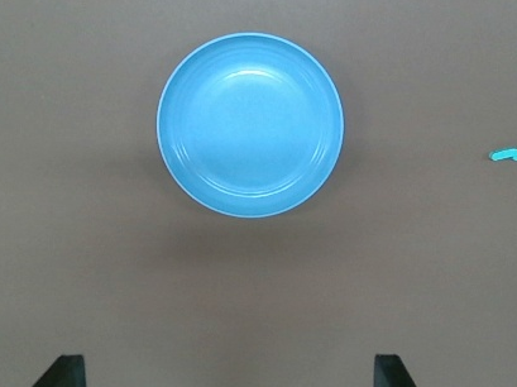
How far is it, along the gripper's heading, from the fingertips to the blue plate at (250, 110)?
The blue plate at (250, 110) is 15.0 in ahead.
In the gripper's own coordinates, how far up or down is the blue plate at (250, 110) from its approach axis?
Move the gripper 4.1 in up.
